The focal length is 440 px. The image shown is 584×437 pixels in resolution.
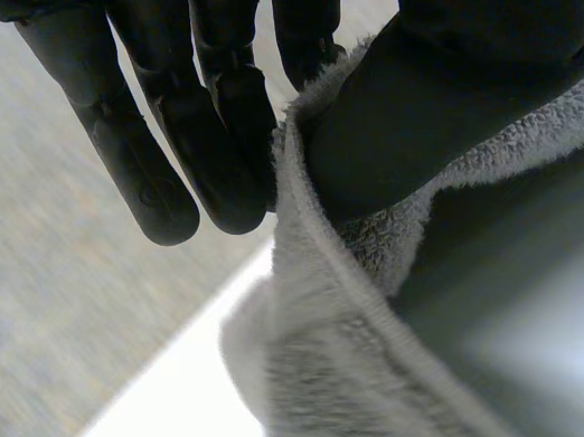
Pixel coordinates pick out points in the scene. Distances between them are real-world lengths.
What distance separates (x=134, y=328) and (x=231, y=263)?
0.479ft

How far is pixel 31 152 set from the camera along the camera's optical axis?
0.509 metres

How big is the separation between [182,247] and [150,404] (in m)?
0.194

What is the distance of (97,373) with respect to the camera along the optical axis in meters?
0.531

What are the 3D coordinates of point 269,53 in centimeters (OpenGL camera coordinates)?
(-3.1, 22.3, -60.0)

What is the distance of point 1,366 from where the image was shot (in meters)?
0.498

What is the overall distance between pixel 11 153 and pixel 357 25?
0.484 m

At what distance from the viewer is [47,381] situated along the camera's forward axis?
20.20 inches

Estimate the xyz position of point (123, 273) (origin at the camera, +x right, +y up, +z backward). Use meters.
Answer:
(-0.210, -0.068, -0.541)

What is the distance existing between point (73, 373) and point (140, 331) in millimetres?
92

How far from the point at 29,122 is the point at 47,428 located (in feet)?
1.204

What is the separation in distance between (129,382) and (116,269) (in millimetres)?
144

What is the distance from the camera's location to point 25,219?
0.507 metres

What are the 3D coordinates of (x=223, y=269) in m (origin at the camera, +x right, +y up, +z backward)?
(-0.091, -0.069, -0.580)

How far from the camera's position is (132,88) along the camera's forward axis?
0.547 meters

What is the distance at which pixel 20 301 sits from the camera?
505mm

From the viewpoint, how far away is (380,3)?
654mm

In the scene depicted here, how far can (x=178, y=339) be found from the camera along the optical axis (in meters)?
0.545
